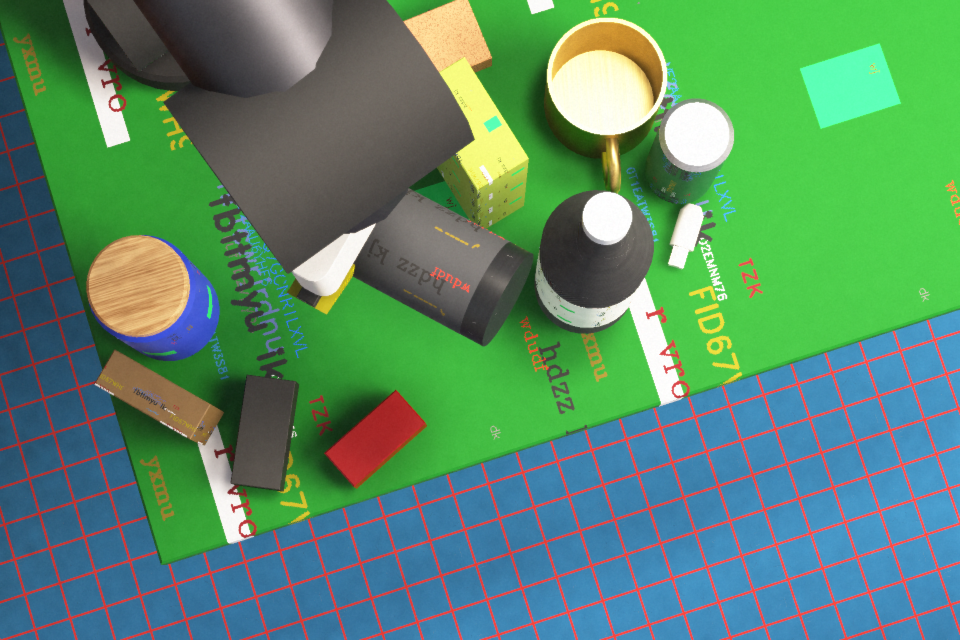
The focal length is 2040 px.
Operator: Quick one: depth of the plug at pixel [685, 234]?
Robot: 154 cm
Operator: Quick one: depth of the mug at pixel [604, 91]?
Robot: 156 cm
Operator: Quick one: depth of the block at pixel [265, 433]?
Robot: 151 cm
Operator: Quick one: depth of the jar at pixel [152, 297]?
Robot: 140 cm
Operator: Quick one: depth of the surface at [628, 103]?
Robot: 156 cm
Operator: Quick one: depth of the surface at [179, 430]?
Robot: 146 cm
